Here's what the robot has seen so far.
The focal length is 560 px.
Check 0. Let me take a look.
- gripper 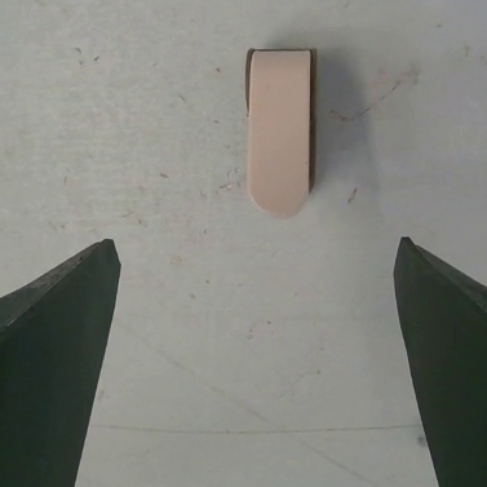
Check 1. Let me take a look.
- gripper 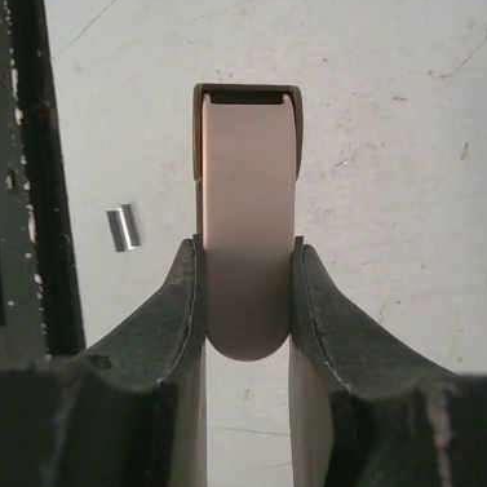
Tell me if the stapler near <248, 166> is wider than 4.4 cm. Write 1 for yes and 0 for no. 0
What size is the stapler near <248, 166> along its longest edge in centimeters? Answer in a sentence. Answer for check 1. I'd guess 6.9 cm.
